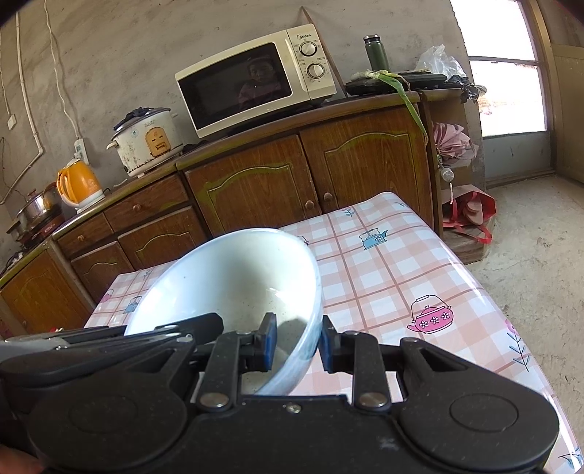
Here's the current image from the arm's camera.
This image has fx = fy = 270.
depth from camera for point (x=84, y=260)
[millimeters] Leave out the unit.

919

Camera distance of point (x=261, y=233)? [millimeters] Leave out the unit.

158

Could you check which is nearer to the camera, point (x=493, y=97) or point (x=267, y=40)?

point (x=267, y=40)

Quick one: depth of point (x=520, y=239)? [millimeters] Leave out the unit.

899

